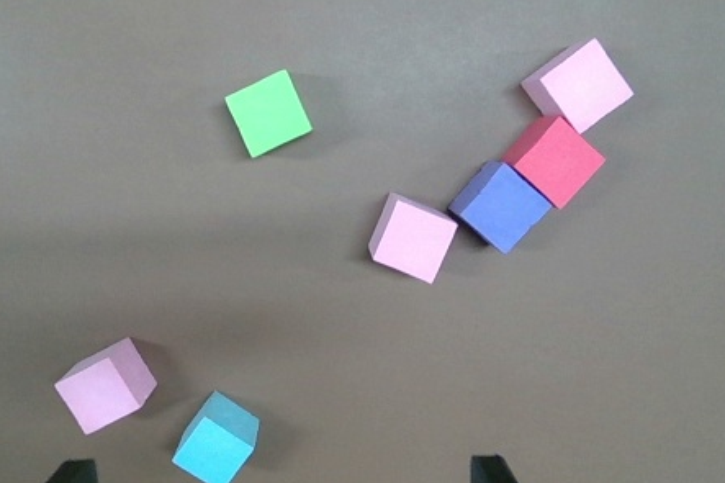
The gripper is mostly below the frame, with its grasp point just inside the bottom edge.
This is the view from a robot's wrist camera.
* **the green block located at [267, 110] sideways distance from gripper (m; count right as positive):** -0.039
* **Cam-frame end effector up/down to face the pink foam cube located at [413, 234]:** up
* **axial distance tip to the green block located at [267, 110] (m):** 0.420
